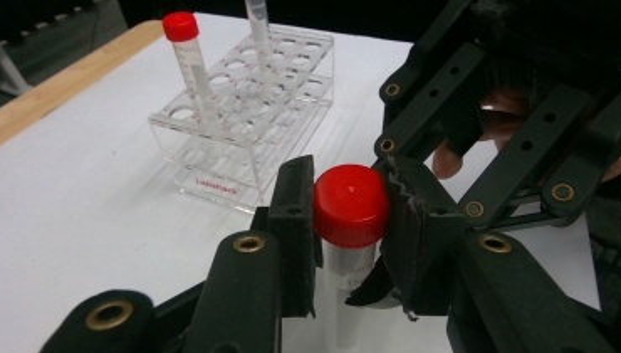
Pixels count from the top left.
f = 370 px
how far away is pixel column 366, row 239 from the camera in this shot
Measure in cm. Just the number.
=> 8.9
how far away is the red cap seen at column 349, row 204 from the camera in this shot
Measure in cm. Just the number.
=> 8.9
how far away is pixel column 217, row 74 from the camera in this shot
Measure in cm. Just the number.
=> 29.2
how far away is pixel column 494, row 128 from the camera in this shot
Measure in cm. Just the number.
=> 16.1
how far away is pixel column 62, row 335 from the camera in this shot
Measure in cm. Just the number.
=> 5.3
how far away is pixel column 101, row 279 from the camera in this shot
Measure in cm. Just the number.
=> 24.5
